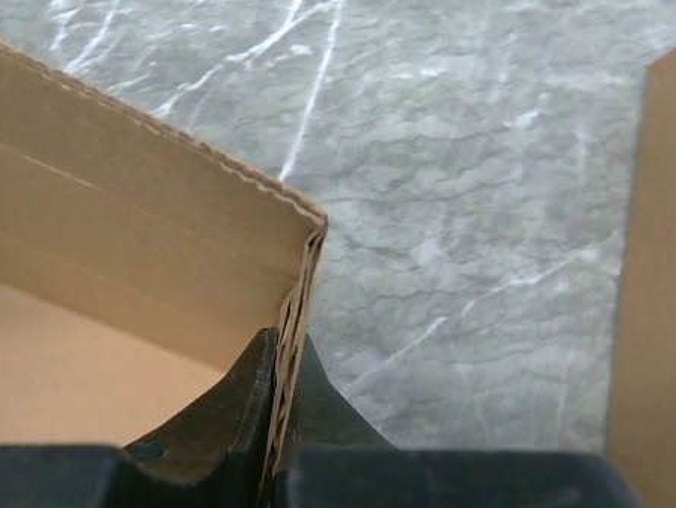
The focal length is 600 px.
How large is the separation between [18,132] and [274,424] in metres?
0.087

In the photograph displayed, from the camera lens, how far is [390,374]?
0.242 metres

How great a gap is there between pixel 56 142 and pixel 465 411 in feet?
0.607

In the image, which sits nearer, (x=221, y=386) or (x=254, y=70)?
(x=221, y=386)

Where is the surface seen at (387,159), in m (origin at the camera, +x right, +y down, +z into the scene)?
(0.021, -0.041, 0.263)

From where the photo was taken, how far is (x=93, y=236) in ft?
0.528

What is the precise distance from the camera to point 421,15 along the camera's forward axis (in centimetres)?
28.1

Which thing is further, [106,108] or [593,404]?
[593,404]

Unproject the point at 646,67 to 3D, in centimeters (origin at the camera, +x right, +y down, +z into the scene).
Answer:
(14.4, -8.7, 28.7)

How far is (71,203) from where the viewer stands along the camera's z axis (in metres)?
0.147

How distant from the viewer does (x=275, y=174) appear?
25.6 cm

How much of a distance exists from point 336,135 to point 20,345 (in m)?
0.155

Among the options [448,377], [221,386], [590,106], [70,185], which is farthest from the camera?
[590,106]

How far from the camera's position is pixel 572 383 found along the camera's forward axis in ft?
0.823

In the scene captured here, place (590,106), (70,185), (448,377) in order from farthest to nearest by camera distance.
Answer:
(590,106), (448,377), (70,185)

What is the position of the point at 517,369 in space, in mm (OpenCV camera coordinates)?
(74, 48, 249)

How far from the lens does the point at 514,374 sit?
0.816 feet

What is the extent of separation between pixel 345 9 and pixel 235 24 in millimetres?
51

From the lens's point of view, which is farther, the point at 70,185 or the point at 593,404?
the point at 593,404

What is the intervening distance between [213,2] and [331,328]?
0.514ft

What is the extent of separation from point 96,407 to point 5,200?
0.313 ft

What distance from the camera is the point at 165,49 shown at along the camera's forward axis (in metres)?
0.262

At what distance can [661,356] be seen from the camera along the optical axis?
0.750 ft
